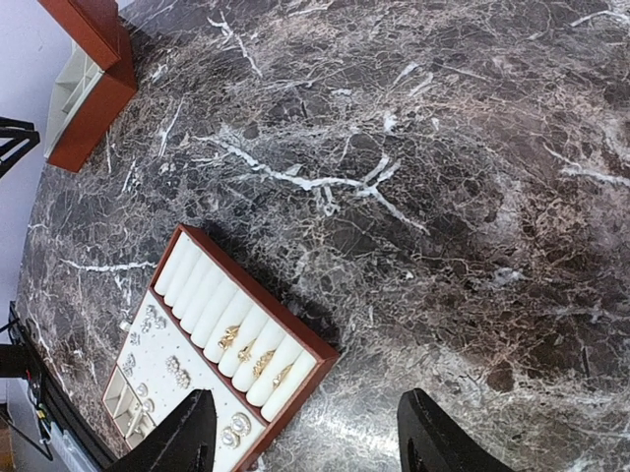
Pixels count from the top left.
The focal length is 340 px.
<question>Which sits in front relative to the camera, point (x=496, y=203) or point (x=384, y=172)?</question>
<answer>Point (x=496, y=203).</answer>
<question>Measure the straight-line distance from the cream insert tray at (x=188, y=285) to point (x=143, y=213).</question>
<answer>12.8 cm.</answer>
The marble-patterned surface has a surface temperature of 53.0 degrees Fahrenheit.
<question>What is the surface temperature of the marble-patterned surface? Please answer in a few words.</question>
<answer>53.0 degrees Fahrenheit</answer>
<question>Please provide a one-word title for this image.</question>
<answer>Jewelry</answer>
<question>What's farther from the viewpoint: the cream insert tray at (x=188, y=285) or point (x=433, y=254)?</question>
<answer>The cream insert tray at (x=188, y=285).</answer>
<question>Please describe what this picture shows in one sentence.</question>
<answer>The picture shows an open reddish-brown box with a white interior holding small pieces of jewelry on a dark, marble-patterned surface, with part of a similar reddish-brown object at the upper left and black gripper fingers at the edge of the frame.</answer>
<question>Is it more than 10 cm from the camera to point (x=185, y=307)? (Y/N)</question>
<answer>Y.</answer>
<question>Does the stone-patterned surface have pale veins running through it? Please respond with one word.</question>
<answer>Yes</answer>
